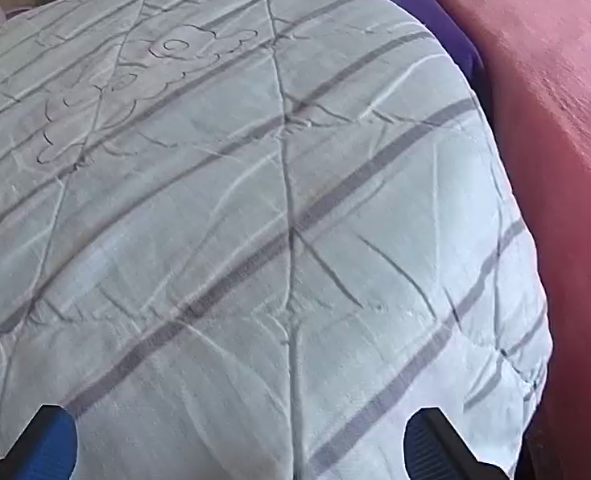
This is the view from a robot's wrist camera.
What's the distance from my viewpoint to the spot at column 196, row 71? approximately 28.4 cm
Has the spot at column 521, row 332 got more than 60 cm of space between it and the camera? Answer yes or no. no
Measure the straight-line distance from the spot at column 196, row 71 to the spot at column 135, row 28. approximately 11.1 cm
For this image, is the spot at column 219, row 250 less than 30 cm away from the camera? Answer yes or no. yes
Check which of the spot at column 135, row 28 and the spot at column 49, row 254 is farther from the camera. the spot at column 135, row 28
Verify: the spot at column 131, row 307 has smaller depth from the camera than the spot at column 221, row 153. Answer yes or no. yes
